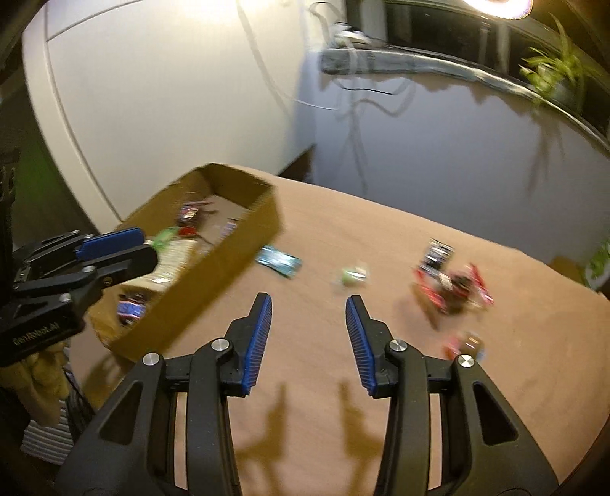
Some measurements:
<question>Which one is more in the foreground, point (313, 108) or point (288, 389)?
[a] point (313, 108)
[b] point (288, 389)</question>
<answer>b</answer>
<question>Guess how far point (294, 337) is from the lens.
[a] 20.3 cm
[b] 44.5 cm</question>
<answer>a</answer>
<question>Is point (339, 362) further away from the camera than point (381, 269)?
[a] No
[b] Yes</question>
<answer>a</answer>
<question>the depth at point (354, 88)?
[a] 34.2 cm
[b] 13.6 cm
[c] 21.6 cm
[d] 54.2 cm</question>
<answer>d</answer>
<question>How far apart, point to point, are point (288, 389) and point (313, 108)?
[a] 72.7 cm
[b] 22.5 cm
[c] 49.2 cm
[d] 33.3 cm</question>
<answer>a</answer>
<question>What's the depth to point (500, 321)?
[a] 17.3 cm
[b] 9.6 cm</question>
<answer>a</answer>
